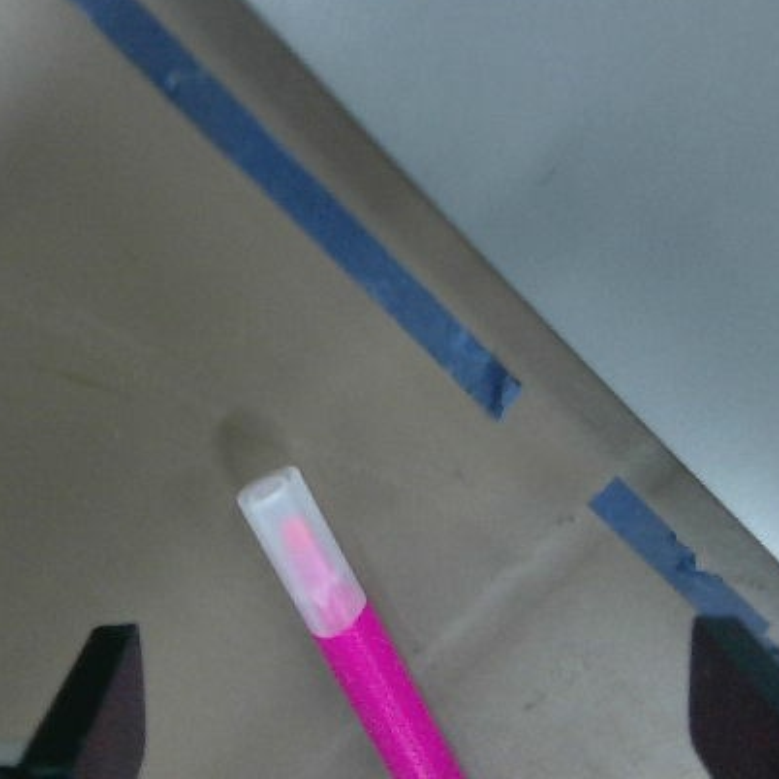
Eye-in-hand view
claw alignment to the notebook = 0.060 meters right / 0.091 meters up.
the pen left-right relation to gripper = Left.
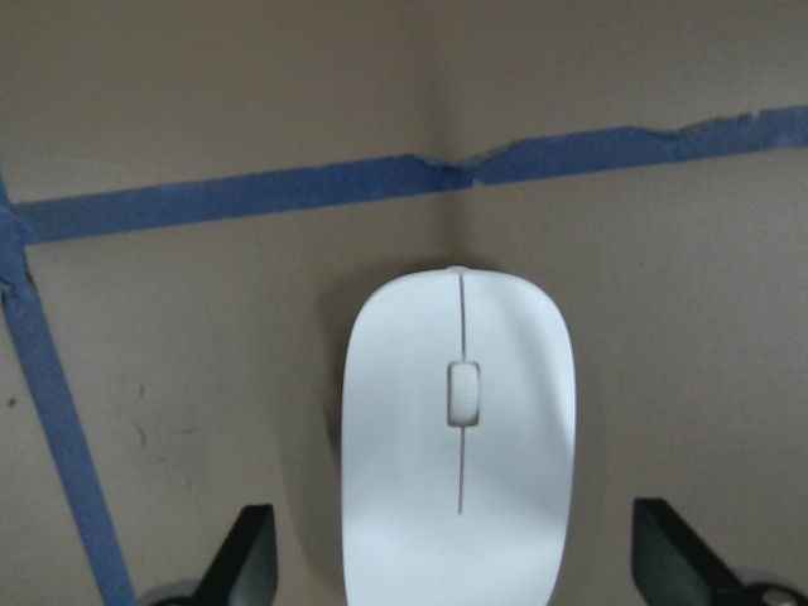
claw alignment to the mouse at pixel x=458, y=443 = 0.001 meters right / 0.024 meters up.
